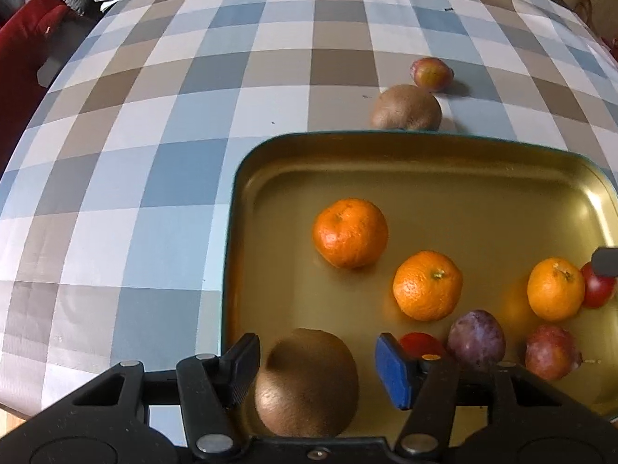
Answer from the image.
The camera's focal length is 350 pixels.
Which one's further back, the mandarins or the bench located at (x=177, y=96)?
the bench

Tell me the width of the mandarins in the real world. (Unit: cm) A rough figure will do. Write numbers in words.
four centimetres

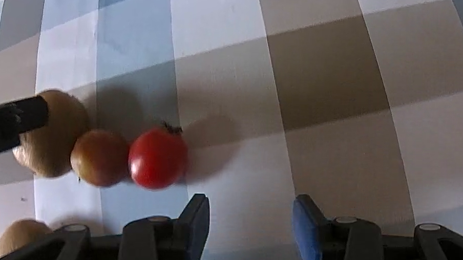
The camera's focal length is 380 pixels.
Tell me the width of the red tomato in the real world. (Unit: cm) A rough figure will do. Write numbers in words.
three centimetres

